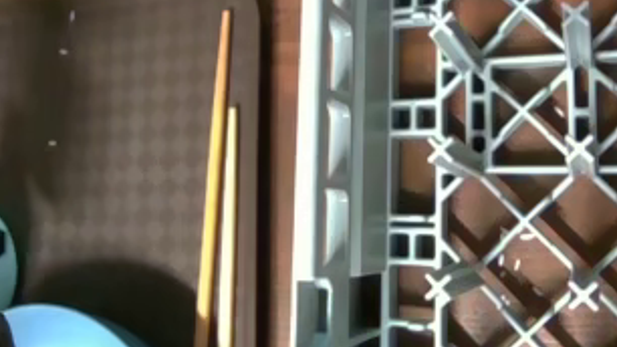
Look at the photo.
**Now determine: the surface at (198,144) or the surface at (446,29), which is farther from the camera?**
surface at (198,144)

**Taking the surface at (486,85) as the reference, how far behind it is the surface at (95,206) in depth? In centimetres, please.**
11.1

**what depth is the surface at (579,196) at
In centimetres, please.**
31.5

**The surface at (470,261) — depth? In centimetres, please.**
33.3

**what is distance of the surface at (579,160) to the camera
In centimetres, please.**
30.5

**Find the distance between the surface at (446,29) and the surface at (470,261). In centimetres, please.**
12.6

